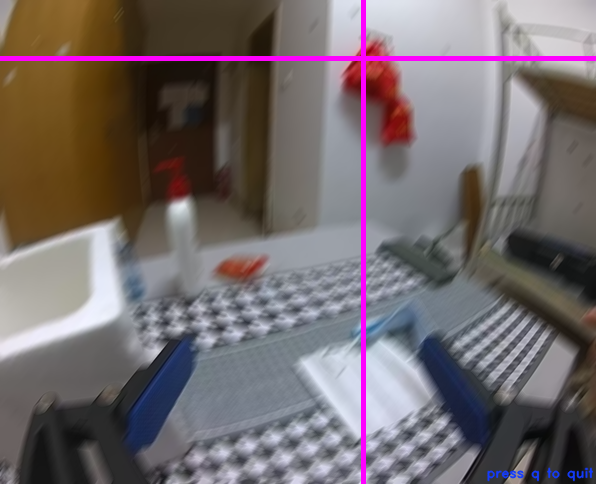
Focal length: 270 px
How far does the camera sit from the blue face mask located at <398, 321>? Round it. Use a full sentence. The distance between the camera and the blue face mask located at <398, 321> comes out to 0.32 m.
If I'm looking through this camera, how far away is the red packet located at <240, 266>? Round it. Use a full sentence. Looking through the camera, the red packet located at <240, 266> is about 0.44 m away.
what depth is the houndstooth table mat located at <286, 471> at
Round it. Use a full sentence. The houndstooth table mat located at <286, 471> is at a depth of 0.17 m.
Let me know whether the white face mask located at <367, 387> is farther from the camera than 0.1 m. Yep.
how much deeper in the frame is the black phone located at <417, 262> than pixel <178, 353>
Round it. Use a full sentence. Depth-wise, the black phone located at <417, 262> exceeds pixel <178, 353> by 0.40 m.
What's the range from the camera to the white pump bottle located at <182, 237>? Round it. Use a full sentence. From the lens, the white pump bottle located at <182, 237> is about 0.35 m away.
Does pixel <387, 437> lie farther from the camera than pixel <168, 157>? Nope.
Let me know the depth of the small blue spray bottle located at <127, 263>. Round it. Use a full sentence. The range from the camera to the small blue spray bottle located at <127, 263> is 0.36 m.
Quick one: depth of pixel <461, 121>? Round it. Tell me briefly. The camera is separated from pixel <461, 121> by 1.70 m.
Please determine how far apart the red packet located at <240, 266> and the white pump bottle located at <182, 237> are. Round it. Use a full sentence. Going straight from the red packet located at <240, 266> to the white pump bottle located at <182, 237> covers 0.12 m.
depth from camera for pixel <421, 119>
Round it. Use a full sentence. In this image, the depth of pixel <421, 119> is roughly 1.55 m.
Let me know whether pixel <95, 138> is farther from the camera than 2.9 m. Nope.
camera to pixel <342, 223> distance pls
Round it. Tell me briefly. The range from the camera to pixel <342, 223> is 1.61 m.
